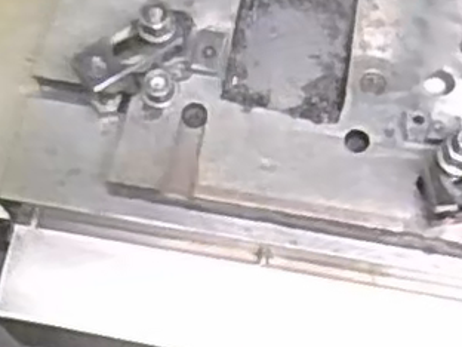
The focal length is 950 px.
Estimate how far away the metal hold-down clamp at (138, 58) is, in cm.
75.3
